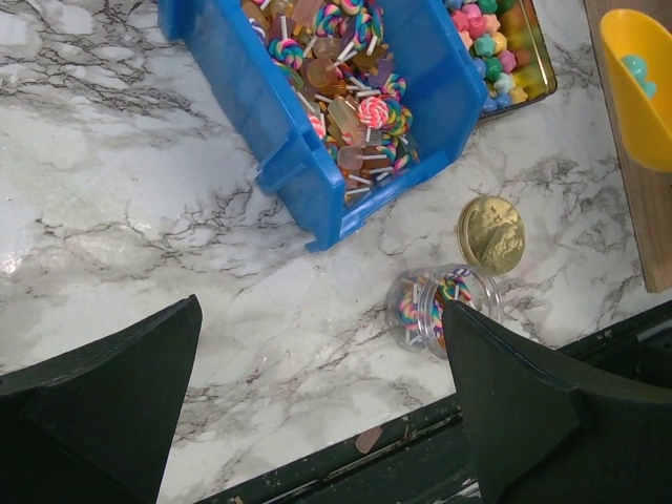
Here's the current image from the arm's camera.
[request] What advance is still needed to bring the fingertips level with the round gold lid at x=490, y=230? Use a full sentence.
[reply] Moving straight along its axis, the tool tip reaches the level of the round gold lid at x=490, y=230 after 21.3 centimetres.
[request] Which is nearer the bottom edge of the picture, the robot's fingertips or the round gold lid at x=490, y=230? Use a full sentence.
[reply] The robot's fingertips are nearer the bottom of the picture than the round gold lid at x=490, y=230.
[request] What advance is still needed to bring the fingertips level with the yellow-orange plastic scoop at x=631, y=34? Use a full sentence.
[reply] Moving straight along its axis, the tool tip reaches the level of the yellow-orange plastic scoop at x=631, y=34 after 19.4 centimetres.
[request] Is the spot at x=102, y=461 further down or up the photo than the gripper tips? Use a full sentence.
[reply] The spot at x=102, y=461 is further down in the photo.
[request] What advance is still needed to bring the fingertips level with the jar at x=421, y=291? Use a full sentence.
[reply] Moving straight along its axis, the tool tip reaches the level of the jar at x=421, y=291 after 11.5 centimetres.
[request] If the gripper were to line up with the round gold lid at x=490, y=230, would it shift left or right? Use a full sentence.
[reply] Relative to the end effector, the round gold lid at x=490, y=230 falls on the right.
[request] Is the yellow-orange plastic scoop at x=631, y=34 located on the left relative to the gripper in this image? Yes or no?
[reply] no
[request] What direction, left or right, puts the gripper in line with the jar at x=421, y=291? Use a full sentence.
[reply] With the gripper as reference, the jar at x=421, y=291 sits to the right.
